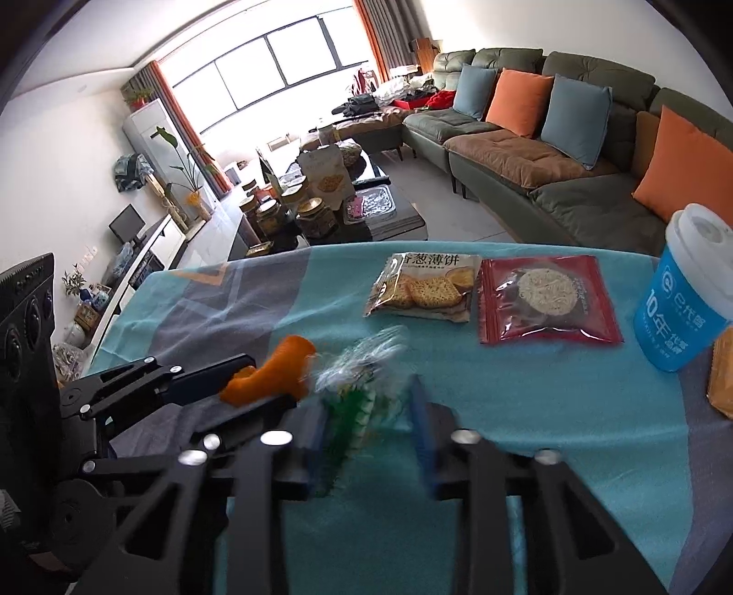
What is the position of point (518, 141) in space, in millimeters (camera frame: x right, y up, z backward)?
(690, 813, -976)

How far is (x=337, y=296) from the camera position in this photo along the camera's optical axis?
18.0 cm

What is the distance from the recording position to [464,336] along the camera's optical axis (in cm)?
13.6

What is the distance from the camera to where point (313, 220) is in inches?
30.60

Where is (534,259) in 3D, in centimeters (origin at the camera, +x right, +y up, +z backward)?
(10.1, 3.5, -14.8)

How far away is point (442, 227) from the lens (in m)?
1.33

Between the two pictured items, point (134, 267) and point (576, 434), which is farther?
point (134, 267)

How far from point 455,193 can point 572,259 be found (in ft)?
5.12

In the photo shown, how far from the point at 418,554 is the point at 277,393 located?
0.10 m

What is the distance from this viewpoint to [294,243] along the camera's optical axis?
2.928 ft

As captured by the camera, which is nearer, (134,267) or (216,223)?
(134,267)

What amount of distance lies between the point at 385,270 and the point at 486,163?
108.5 centimetres

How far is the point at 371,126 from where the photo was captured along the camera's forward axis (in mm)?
1765

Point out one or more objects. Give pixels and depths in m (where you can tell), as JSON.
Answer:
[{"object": "red snack packet", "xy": [548, 300], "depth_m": 0.130}, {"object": "cracker packet", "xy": [426, 286], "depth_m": 0.152}, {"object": "white lid", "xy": [698, 253]}]

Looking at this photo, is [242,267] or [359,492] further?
[242,267]

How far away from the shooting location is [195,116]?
303.5 cm

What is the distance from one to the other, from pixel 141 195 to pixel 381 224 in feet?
10.07

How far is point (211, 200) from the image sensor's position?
2830 mm
